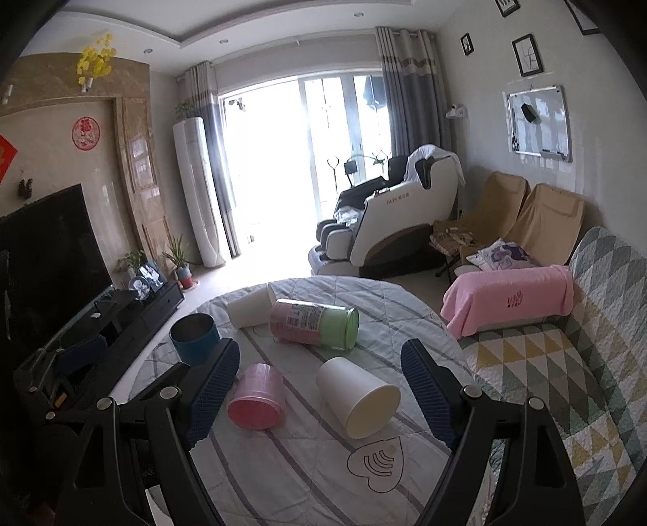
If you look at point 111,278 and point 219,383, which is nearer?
point 219,383

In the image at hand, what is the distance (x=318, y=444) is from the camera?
22.9 cm

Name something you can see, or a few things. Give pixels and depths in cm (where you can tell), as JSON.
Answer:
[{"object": "pink cup", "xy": [257, 397], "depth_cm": 23.2}, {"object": "pink towel", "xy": [510, 300], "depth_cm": 68.1}, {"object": "sofa", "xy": [558, 364]}, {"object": "massage chair", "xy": [396, 215], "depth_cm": 164.7}, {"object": "TV", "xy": [49, 251]}]

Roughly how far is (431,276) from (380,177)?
1.013 m

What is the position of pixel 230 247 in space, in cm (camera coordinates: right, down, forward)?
(-103.9, -35.2, 278.0)

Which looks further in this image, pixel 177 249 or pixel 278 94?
pixel 278 94

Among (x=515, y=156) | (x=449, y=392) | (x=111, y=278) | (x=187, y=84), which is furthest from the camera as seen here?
(x=187, y=84)

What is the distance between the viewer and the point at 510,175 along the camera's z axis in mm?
1253

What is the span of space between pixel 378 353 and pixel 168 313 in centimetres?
192.5

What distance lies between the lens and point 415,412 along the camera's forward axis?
0.246 m

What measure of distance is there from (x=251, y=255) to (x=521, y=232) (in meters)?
2.545

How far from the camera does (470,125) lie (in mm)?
1649

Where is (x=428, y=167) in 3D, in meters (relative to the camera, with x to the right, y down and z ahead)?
(0.802, -0.809, 1.589)

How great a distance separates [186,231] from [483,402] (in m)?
2.893

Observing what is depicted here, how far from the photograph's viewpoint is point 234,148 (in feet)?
8.833

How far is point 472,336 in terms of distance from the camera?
737 millimetres

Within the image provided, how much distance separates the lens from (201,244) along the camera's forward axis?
2.498 metres

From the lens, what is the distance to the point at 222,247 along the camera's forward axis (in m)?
2.606
